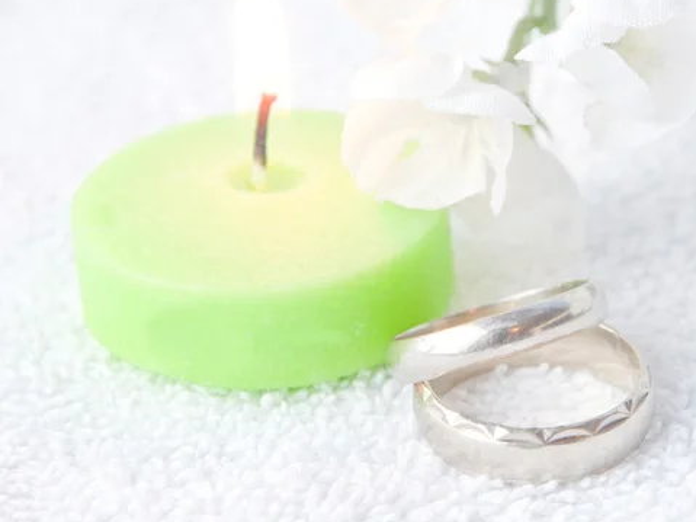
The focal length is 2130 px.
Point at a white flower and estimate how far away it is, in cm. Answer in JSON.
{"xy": [624, 66], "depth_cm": 20.3}
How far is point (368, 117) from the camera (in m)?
0.21
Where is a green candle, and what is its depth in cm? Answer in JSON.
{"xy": [250, 256], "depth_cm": 21.3}
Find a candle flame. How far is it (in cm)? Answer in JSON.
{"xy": [259, 41], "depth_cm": 22.7}
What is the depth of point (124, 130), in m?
0.27
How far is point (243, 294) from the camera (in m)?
0.21
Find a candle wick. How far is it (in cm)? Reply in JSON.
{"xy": [260, 143], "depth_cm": 22.5}
